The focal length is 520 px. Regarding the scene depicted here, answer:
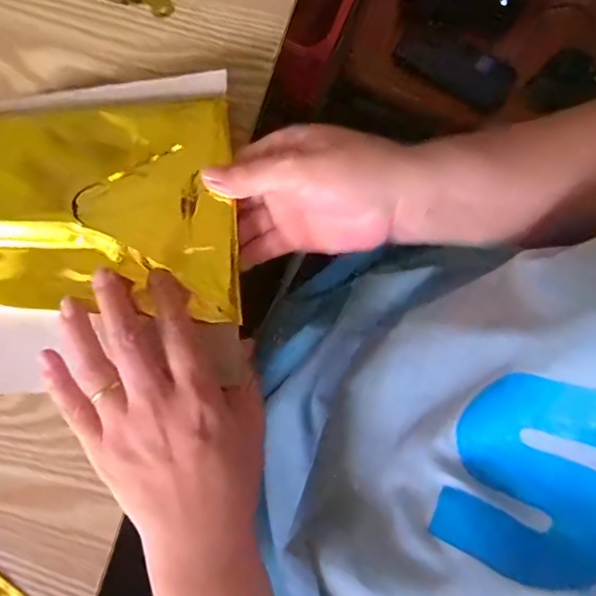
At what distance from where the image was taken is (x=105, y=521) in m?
0.297

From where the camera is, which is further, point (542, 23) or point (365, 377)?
point (542, 23)

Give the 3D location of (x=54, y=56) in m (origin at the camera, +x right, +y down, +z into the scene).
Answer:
(-0.173, -0.172, 0.331)

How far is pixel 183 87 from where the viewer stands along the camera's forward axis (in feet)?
0.994

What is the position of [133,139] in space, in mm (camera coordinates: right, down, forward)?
(-100, -97, 296)

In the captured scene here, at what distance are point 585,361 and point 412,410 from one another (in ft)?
0.322

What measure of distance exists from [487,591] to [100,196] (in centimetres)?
25.9

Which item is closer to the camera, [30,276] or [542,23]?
[30,276]

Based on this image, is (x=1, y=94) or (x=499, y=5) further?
(x=499, y=5)

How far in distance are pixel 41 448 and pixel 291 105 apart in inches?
27.19

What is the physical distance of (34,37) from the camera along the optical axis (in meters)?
0.331

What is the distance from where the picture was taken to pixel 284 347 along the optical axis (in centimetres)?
43.9

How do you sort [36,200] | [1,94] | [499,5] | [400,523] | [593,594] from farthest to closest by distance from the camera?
[499,5], [1,94], [36,200], [400,523], [593,594]

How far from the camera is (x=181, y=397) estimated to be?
0.261 m

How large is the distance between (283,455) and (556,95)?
742 millimetres

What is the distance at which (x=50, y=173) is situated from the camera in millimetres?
291

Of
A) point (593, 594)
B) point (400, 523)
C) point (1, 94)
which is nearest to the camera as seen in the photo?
point (593, 594)

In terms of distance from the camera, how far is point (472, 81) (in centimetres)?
84.1

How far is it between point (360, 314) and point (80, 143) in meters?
0.240

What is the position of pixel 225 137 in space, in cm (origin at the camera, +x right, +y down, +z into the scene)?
(-4.5, -9.8, 30.4)

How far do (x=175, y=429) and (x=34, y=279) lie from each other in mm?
128

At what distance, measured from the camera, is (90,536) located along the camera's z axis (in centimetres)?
29.6

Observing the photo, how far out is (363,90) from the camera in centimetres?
84.5
